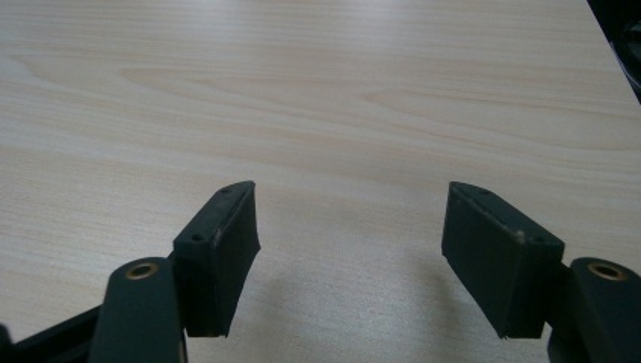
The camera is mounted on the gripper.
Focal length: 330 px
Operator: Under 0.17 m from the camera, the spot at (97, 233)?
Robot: Yes
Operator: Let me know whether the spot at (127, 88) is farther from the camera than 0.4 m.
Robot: No
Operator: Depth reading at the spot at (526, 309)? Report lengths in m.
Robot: Roughly 0.069 m from the viewpoint.
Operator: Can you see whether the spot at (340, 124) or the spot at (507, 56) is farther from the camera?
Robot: The more distant is the spot at (507, 56).
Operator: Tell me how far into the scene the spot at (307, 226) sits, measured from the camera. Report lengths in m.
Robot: I'd estimate 0.125 m.
